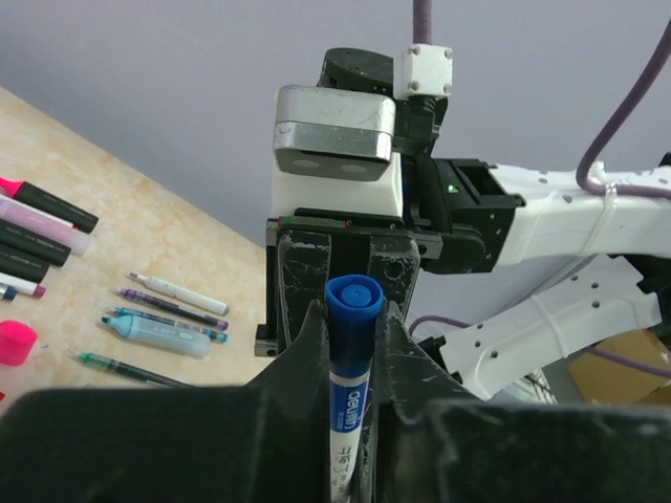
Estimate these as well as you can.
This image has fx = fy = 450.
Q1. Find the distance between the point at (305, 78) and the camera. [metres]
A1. Estimated at 0.606 metres.

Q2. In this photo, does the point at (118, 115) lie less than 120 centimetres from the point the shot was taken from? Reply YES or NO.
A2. YES.

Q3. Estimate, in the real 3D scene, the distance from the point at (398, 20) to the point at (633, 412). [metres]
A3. Estimated: 0.617 metres.

